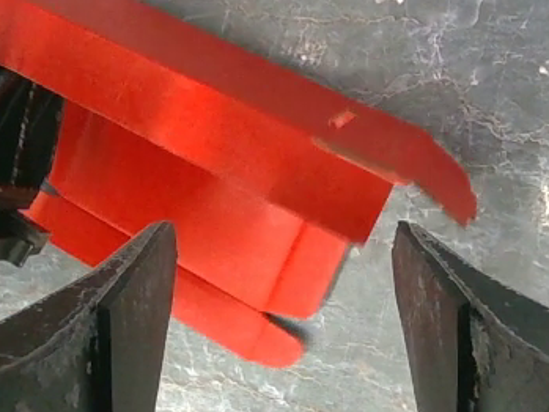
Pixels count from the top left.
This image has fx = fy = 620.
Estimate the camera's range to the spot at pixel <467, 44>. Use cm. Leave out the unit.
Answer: 23.2
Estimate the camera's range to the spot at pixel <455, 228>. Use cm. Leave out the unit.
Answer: 24.8
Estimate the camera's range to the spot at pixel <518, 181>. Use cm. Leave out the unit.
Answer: 23.6
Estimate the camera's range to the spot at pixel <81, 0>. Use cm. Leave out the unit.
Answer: 23.1
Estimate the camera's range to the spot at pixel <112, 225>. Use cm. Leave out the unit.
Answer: 29.9
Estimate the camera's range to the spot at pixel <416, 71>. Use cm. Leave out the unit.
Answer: 24.0
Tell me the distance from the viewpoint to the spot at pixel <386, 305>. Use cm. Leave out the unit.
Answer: 26.6
